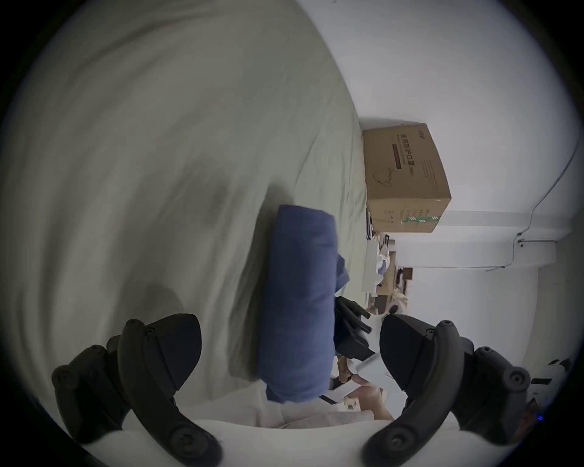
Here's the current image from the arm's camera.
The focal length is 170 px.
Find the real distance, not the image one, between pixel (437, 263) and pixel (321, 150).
roughly 3.49 m
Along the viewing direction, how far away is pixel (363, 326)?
Roughly 0.19 m.
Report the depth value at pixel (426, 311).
It's about 2.32 m away.
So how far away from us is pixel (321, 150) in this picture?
Somewhere near 0.29 m.
